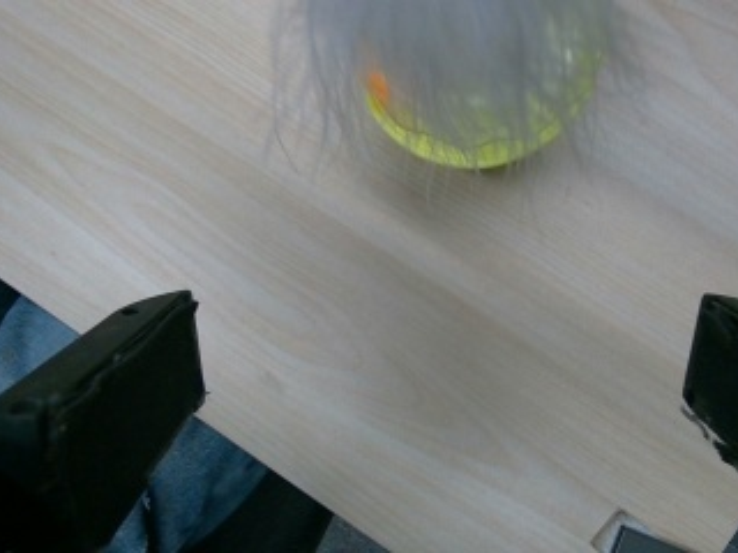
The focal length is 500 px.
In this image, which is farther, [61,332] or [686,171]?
[61,332]

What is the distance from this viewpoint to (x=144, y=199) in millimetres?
234

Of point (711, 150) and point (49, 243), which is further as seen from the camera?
point (49, 243)

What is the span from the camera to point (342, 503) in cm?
22.0

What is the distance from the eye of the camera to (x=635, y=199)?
20.3cm

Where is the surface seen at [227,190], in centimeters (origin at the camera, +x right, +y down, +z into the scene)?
(-6.3, -3.9, 22.8)

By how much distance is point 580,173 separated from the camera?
206mm

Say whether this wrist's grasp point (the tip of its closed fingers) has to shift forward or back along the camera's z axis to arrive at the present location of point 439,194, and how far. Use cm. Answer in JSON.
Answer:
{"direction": "forward", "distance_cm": 10.3}

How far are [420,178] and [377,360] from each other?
3.19 inches

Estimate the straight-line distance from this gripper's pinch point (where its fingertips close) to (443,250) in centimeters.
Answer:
10.5

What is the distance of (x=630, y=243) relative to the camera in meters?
0.203

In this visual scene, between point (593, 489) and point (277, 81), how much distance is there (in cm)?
22.3

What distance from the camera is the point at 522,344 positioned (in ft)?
0.686

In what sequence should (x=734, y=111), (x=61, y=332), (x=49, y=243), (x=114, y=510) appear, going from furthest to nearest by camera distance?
(x=61, y=332), (x=49, y=243), (x=734, y=111), (x=114, y=510)

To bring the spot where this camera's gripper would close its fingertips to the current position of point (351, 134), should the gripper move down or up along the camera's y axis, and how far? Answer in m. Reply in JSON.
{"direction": "up", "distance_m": 0.069}

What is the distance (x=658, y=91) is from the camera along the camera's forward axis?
0.662 feet

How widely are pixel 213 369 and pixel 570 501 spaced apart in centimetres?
16.5

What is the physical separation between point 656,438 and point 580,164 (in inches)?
4.68

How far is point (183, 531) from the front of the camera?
0.301 meters

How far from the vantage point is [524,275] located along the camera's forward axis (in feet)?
0.686

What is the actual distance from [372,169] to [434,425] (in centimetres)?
11.4

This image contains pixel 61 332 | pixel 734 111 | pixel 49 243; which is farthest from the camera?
pixel 61 332

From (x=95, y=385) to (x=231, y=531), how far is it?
0.299 meters

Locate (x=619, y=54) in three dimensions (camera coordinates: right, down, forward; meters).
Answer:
(0.106, -0.094, 0.204)

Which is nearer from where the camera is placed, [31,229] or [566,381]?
[566,381]

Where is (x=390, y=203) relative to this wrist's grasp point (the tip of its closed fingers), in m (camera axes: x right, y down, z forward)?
(-0.006, -0.038, 0.106)

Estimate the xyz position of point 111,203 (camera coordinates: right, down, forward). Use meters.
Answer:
(-0.118, -0.033, 0.236)
